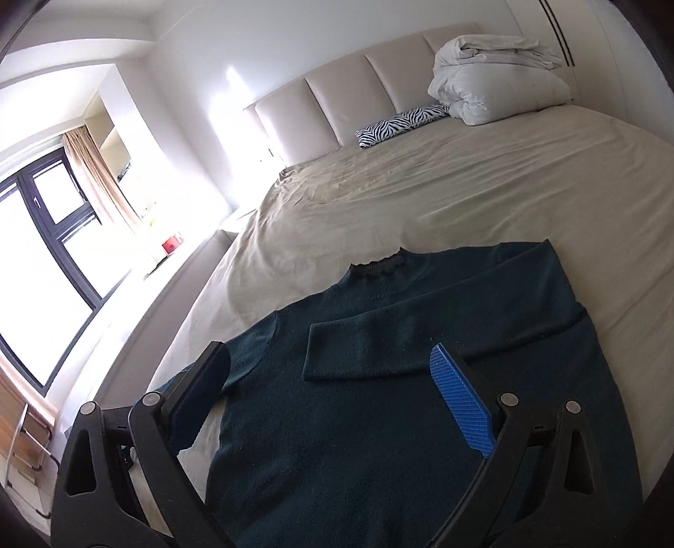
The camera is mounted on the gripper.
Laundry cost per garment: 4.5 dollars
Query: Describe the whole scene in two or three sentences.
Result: A dark teal sweater is laid out on a large bed with a beige sheet, with one sleeve folded across its front. A bundled white duvet and a zebra-striped item lie near the padded headboard, and a bright window with a curtain is on the left. Black gripper jaws, one showing a blue textured pad, reach in from the bottom of the view.
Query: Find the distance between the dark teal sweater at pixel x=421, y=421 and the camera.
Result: Roughly 21 centimetres from the viewpoint.
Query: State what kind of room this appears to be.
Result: It appears to be a bedroom with a large window.
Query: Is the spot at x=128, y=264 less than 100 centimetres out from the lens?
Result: No
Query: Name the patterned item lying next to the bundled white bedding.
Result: a zebra-striped item, possibly a pillow
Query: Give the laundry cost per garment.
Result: 4.5 dollars
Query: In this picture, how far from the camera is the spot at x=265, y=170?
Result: I'd estimate 203 centimetres.
